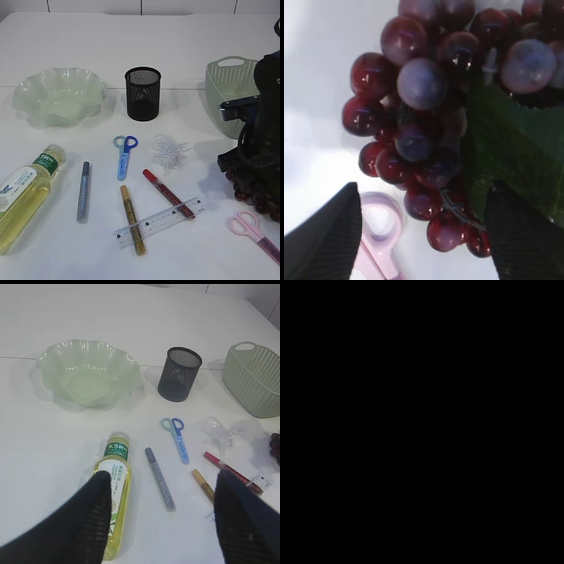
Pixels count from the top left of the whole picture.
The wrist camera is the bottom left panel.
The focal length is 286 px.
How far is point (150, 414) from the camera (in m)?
0.633
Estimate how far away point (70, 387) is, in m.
0.629
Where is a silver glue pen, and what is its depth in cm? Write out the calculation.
Pixel: (158, 471)
Endpoints: (146, 448), (172, 511)
Size in pixels = sqrt((172 - 146)**2 + (511 - 448)**2) = 68 px
Actual size ~ 12.7 cm
Distance = focal length * actual size / size in pixels = 286 * 12.7 / 68 = 53.4 cm
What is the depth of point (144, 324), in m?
0.935
